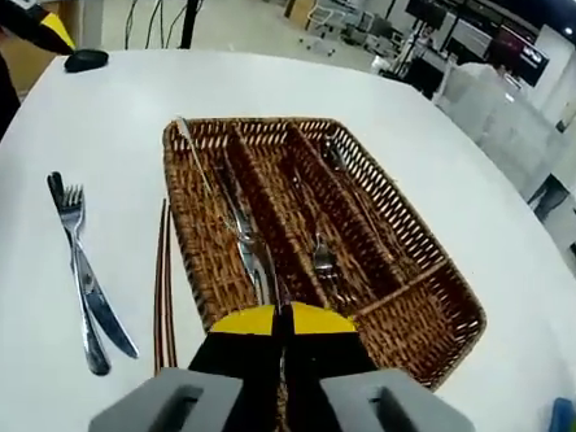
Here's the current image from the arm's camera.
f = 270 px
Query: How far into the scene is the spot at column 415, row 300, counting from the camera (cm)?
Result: approx. 28.0 cm
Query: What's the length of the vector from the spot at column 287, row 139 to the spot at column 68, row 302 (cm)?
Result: approx. 32.9 cm
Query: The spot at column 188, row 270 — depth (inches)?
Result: approx. 8.9 in
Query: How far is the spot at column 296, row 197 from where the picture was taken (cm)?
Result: approx. 32.6 cm
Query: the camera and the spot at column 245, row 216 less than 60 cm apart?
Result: yes
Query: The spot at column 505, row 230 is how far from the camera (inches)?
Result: approx. 18.5 in
